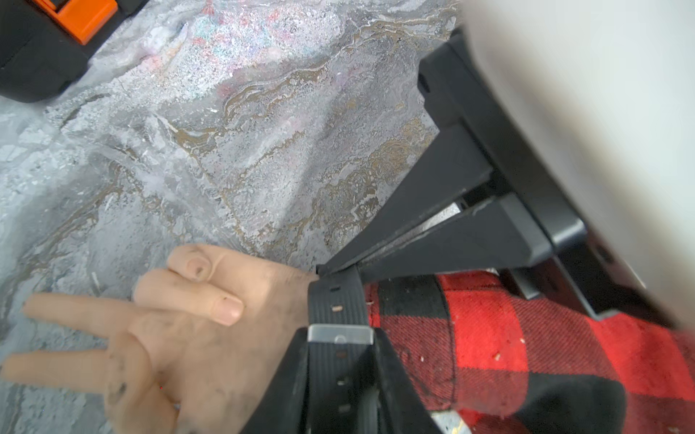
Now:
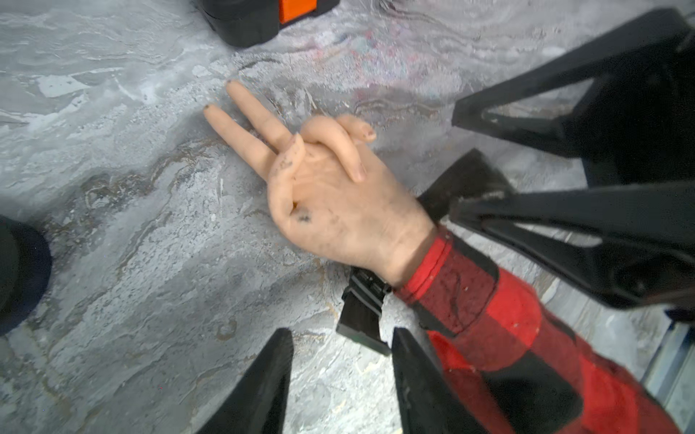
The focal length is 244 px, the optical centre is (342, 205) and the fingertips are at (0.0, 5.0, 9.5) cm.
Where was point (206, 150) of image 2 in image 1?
[59, 248]
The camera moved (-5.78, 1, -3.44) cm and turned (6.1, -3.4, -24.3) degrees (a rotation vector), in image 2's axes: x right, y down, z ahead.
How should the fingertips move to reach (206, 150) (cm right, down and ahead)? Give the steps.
Match in image 1: (59, 248)
Lens distortion: small
With the camera's turn undone = (59, 248) rotated by (-6.1, 3.4, 24.3) degrees = (93, 160)
Shift in x = 93 − 206 = -113 px
Pixels from centre = 93 − 342 = -249 px
Depth = (focal length × move right − pixels from centre × move ahead) ÷ shift = (244 × (-5.78) − (-249) × (-3.44)) ÷ (-113) = (-1410.32 − 856.56) ÷ (-113) = -2266.88 ÷ (-113) = 20.1 cm
Right of the camera ≈ -11.2 cm
Down from the camera ≈ -4.2 cm
From the fingertips = (right, down, depth) − fingertips = (-11.2, -4.2, 20.1) − (0.0, 5.0, 9.5) = (-11.2, -9.2, 10.6) cm
Between the fingers? no
